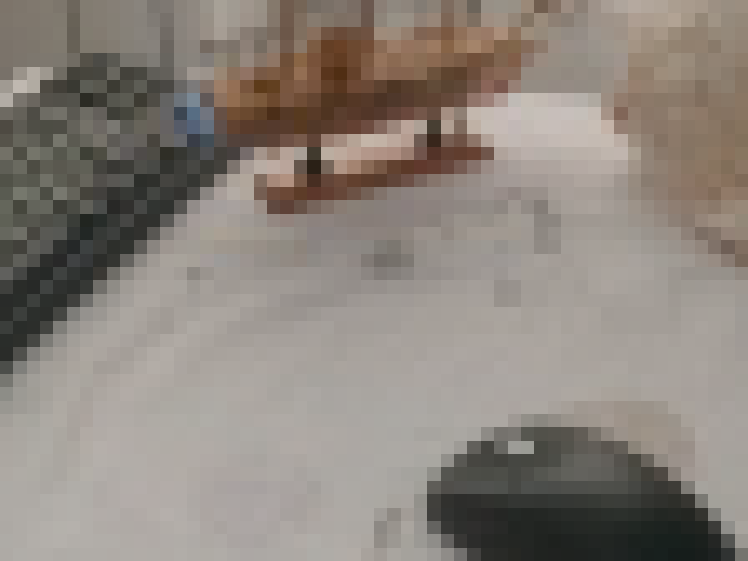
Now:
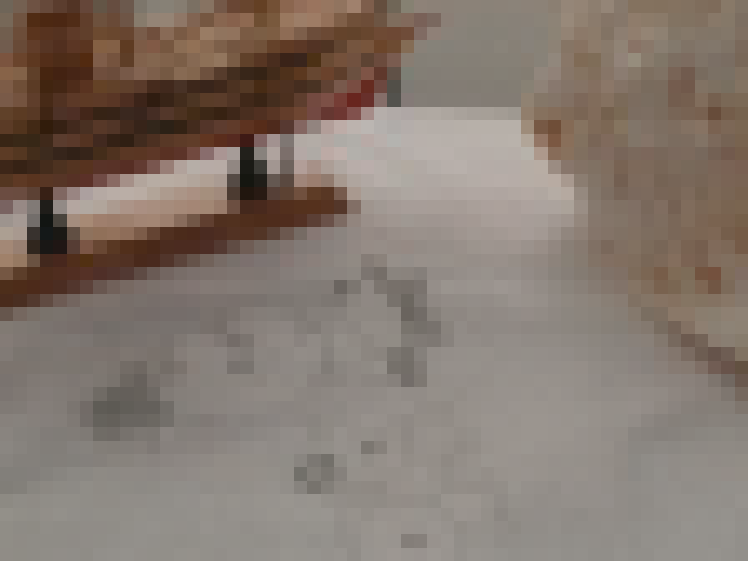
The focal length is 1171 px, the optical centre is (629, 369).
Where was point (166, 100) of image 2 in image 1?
[398, 91]
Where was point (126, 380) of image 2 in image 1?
[385, 246]
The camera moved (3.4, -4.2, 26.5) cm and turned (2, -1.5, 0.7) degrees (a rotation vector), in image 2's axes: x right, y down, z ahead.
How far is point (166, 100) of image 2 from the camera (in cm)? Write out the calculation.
In image 1: (398, 91)
Lens distortion: too large to triangulate
Estimated depth ≈ 32.7 cm
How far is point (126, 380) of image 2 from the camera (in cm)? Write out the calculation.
In image 1: (385, 246)
Lens distortion: too large to triangulate
Estimated depth ≈ 31.1 cm
